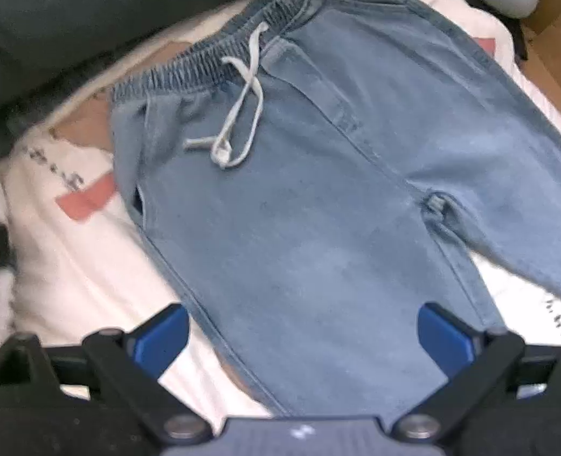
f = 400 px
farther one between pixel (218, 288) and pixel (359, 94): pixel (359, 94)
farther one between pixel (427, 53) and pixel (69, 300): pixel (427, 53)
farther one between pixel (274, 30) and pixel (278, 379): pixel (274, 30)
